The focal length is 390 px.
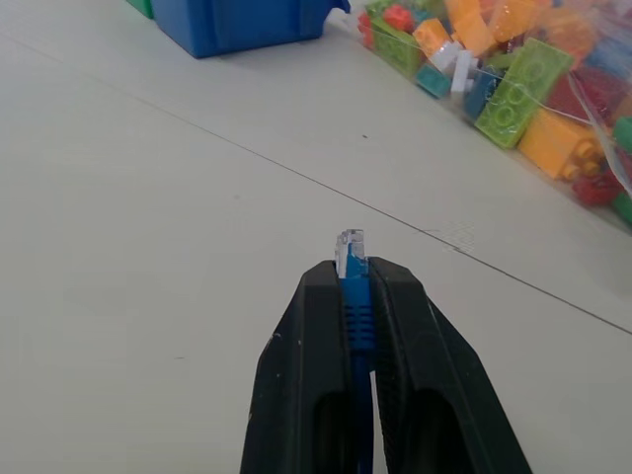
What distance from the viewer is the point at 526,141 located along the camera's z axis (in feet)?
0.899

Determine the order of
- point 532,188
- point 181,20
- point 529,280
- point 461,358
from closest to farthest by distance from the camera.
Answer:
point 461,358
point 529,280
point 532,188
point 181,20

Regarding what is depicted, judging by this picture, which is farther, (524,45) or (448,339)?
(524,45)

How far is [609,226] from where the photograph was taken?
23.3 centimetres

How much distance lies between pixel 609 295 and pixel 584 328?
3.5cm

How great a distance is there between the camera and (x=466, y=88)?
0.299m

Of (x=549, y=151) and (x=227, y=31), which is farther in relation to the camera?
(x=227, y=31)

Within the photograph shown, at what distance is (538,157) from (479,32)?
0.347 feet

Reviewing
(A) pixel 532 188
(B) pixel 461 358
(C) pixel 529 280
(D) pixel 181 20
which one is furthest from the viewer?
(D) pixel 181 20

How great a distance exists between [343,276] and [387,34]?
0.348 metres

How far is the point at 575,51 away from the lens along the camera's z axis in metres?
0.239

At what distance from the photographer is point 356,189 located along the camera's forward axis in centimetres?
23.1

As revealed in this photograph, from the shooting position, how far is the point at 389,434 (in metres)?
0.065

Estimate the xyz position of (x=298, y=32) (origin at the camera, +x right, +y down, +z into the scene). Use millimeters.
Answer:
(-12, -204, 386)

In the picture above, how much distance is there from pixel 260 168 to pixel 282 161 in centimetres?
1.6

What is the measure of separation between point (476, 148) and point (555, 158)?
5.1 cm

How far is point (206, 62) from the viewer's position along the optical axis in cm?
34.4

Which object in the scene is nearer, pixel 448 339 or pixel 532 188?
pixel 448 339

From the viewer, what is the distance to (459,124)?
0.997ft

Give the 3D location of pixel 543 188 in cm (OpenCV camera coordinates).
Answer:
(15.4, -3.2, 25.5)

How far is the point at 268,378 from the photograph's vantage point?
0.063 meters

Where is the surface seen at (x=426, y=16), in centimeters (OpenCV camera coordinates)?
(9.9, -18.9, 33.1)

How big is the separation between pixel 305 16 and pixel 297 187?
0.238m
